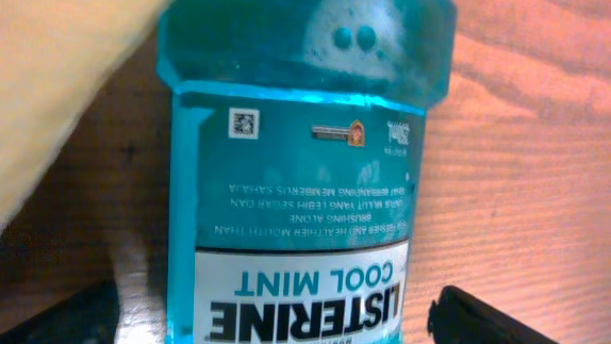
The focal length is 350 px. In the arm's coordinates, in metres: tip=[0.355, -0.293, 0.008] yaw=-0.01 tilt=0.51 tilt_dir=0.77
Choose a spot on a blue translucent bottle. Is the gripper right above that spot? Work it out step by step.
Blue translucent bottle: pixel (304, 74)
Spot straight below the gripper: (269, 307)
Offset right in the image ~ -0.002 m
Offset up in the image ~ 0.058 m
Image right, in the arm's axes = (cos(yaw), sin(yaw)) = (cos(-0.01), sin(-0.01)) = (1.000, -0.010)
Image up, in the arm's axes = (-sin(yaw), cos(yaw)) = (0.010, 1.000)
Move = offset right * image right + offset up * image up = -0.002 * (1.000, -0.010) + 0.058 * (0.010, 1.000) = (-0.001, 0.058) m
Goal = tip + move = (0.355, -0.293) + (-0.001, 0.058) = (0.354, -0.235) m
Distance to move = sqrt((-0.001)**2 + 0.058**2) = 0.058 m
Lined up (within 0.02 m)? 0.058 >= 0.02, so no
